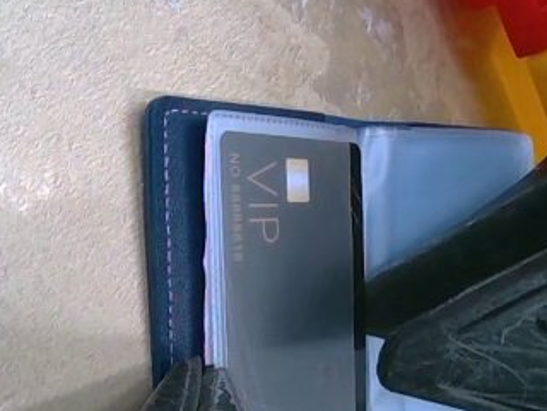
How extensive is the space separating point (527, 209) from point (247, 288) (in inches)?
3.46

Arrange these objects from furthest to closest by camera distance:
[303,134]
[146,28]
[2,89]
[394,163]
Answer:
1. [394,163]
2. [303,134]
3. [146,28]
4. [2,89]

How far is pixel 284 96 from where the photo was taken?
18.4cm

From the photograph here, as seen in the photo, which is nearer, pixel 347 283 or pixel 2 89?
pixel 2 89

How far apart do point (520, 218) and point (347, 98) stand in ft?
0.20

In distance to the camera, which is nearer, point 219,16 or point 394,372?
point 394,372

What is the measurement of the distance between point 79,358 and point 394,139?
11.4cm

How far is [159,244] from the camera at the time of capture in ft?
0.47

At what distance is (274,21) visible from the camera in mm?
183

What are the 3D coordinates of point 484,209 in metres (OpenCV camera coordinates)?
(0.061, 0.002, 0.197)

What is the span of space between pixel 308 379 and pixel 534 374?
0.05m

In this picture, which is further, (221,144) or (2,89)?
(221,144)

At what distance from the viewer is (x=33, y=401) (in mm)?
123

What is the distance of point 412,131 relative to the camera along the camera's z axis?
208 millimetres

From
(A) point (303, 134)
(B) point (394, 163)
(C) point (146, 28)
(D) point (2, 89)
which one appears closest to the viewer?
(D) point (2, 89)

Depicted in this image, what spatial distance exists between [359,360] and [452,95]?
4.57 inches

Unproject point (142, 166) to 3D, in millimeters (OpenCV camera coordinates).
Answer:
(-29, -8, 148)

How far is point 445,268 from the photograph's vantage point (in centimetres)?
19.2

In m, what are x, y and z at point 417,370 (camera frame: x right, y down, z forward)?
(0.031, 0.036, 0.143)

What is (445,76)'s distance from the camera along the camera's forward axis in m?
0.25

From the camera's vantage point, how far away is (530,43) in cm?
23.0

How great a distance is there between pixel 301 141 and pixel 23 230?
75mm

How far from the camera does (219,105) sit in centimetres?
15.9
